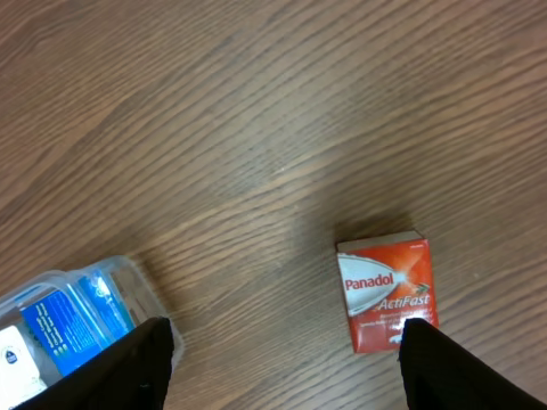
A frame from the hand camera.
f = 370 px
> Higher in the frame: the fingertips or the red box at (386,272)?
the red box at (386,272)
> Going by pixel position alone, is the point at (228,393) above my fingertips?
no
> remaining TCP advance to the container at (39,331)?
16.7 cm
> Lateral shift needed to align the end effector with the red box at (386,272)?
8.2 cm to the right
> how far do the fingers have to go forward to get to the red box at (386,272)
16.9 cm
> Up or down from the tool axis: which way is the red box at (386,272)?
down
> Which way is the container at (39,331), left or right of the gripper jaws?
left
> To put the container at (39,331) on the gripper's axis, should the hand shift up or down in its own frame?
down
